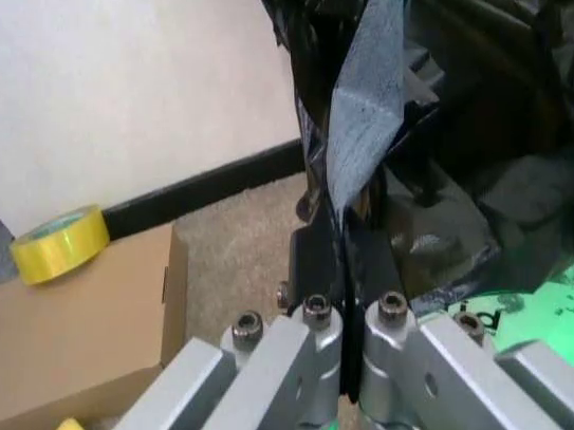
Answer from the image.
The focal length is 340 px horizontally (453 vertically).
Measure the straight-line distance from the spot at pixel (42, 220) to the spot at pixel (82, 388). (Unit: centimeters) -> around 29.5 centimetres
distance camera the spot at pixel (255, 285)
(Unit: centimeters) -> around 51.2 centimetres
Work out how far the spot at pixel (174, 166) is from the camera's viewpoint. (Unit: centimeters) -> around 59.1 centimetres
Give me the depth of the spot at pixel (42, 220). (Unit: centimeters) -> around 59.4 centimetres
